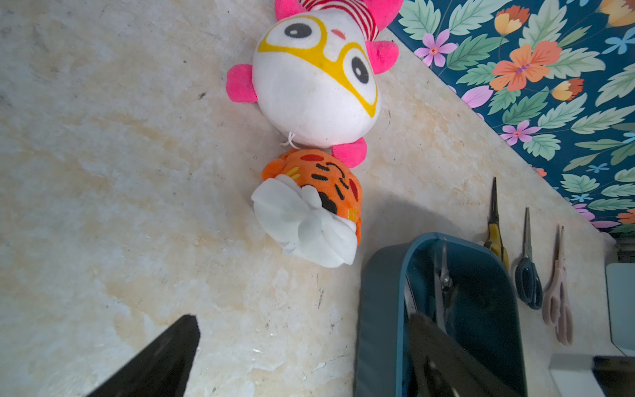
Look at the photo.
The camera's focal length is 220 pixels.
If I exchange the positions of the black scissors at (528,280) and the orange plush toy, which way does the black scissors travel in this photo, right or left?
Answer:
left
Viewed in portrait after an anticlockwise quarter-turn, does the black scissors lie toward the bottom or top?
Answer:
top
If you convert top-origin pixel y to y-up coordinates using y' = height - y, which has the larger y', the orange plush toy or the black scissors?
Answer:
the orange plush toy
